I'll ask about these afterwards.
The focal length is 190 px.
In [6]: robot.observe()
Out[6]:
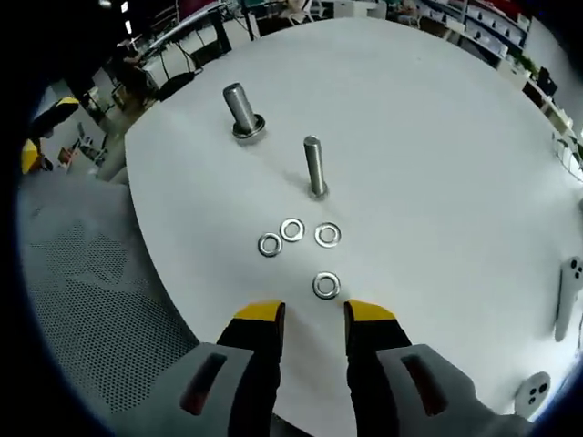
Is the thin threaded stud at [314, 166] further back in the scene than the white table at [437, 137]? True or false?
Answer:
False
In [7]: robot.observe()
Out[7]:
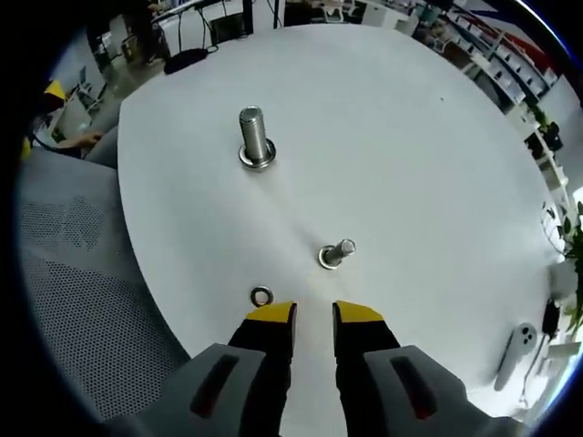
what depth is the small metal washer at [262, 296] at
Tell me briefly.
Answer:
Depth: 15.1 centimetres.
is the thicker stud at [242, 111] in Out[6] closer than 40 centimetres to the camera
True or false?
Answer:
True
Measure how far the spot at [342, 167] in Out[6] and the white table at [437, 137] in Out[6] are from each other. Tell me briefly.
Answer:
Just about 12.8 centimetres.
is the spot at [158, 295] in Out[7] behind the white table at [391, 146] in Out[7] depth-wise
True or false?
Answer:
False
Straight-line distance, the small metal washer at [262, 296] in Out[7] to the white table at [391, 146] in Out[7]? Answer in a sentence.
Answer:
They're about 22.6 centimetres apart.
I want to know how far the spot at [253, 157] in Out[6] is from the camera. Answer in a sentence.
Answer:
It's about 18.0 centimetres away.
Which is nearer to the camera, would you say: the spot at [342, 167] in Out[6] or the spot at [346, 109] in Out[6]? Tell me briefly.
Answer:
The spot at [342, 167] in Out[6], I think.
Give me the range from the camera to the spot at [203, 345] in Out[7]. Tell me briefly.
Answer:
Approximately 12.9 centimetres.
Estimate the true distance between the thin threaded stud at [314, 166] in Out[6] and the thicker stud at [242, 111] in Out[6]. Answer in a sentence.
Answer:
I get 10.1 centimetres.
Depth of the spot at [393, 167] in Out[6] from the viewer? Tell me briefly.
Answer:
15.9 centimetres from the camera.
